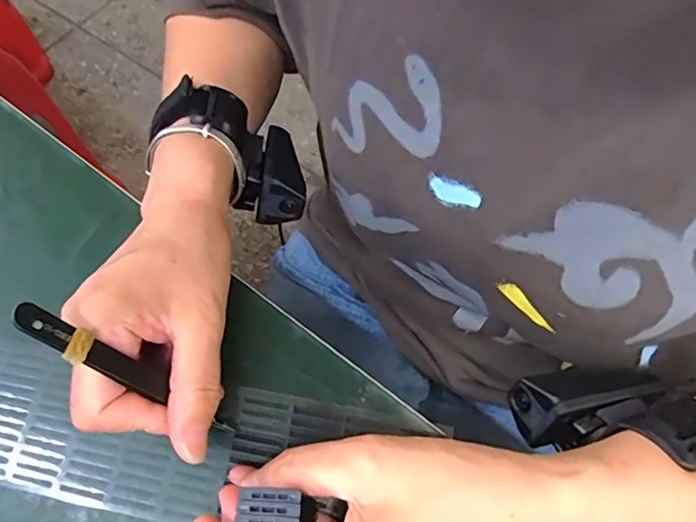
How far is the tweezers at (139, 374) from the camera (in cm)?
22.8
